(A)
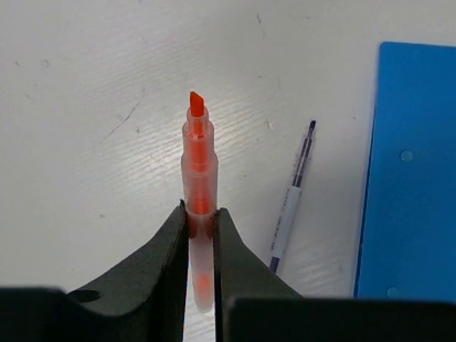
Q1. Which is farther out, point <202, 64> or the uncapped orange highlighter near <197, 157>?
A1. Point <202, 64>

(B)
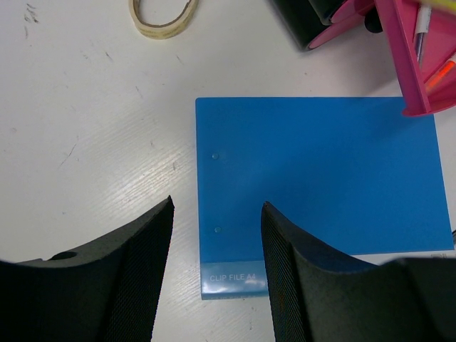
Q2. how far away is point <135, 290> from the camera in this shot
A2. 9.2 centimeters

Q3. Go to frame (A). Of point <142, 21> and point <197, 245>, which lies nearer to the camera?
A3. Point <197, 245>

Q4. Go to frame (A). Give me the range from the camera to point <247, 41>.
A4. 29.1 centimeters

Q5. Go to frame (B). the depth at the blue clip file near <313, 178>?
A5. 34.5 centimeters

